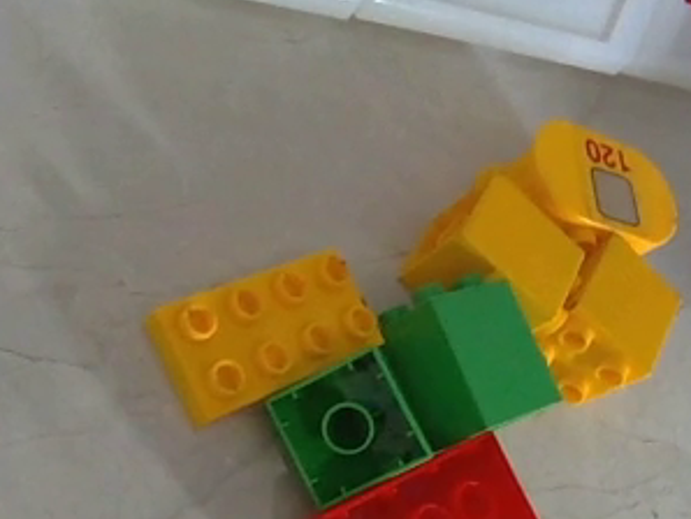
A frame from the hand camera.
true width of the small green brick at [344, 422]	1.3 in
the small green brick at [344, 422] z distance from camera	9.3 in
